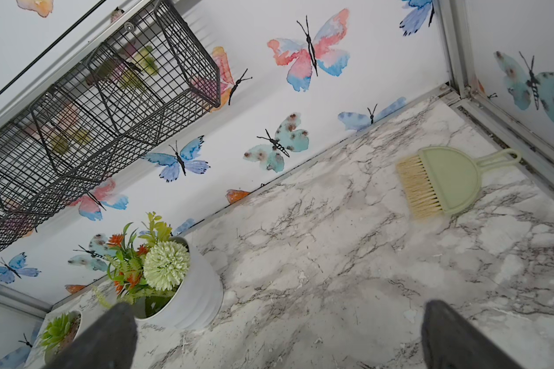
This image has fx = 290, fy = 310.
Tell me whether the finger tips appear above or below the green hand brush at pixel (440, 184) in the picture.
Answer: below
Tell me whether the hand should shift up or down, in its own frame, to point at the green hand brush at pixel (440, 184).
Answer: down
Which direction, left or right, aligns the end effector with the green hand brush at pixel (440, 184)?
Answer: right
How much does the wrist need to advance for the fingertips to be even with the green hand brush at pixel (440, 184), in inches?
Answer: 12.3
